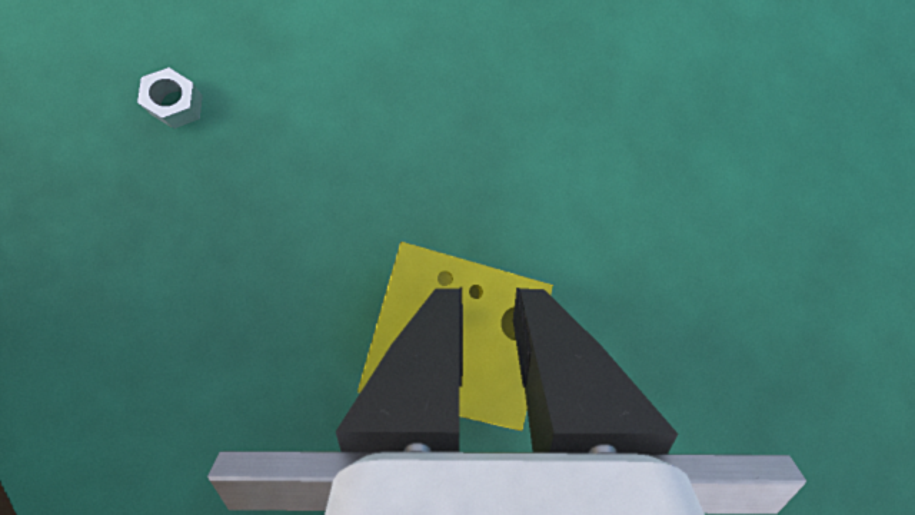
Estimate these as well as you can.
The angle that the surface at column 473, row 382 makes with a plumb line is 90 degrees.
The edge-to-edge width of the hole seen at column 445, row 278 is 0.007 m.
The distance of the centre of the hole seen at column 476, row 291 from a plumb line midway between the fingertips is 0.014 m.
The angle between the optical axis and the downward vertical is 14 degrees.
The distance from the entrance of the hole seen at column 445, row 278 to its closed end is 0.004 m.
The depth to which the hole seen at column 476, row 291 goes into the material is 0.007 m.
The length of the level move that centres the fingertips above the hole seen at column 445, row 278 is 0.015 m.
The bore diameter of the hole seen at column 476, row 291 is 0.007 m.
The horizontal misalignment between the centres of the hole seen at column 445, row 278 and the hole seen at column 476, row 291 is 0.016 m.
